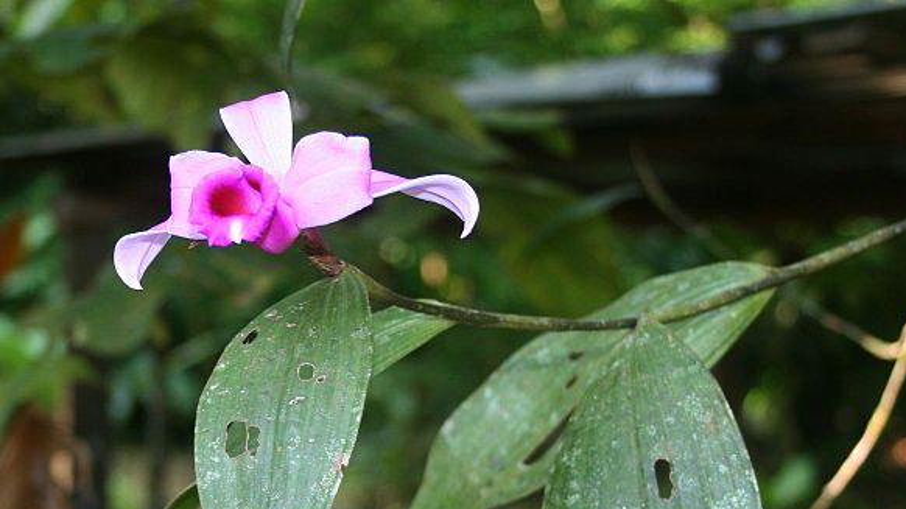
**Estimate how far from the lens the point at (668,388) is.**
66.5 centimetres.

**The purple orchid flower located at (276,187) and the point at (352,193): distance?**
That's roughly 2.3 centimetres.

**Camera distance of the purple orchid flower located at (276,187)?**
62.5 centimetres, roughly.

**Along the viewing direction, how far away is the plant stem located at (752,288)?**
It's roughly 71.3 centimetres from the lens.

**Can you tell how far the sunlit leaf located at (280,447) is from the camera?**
Roughly 60.7 centimetres from the viewpoint.

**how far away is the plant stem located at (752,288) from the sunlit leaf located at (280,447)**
About 18.8 centimetres.

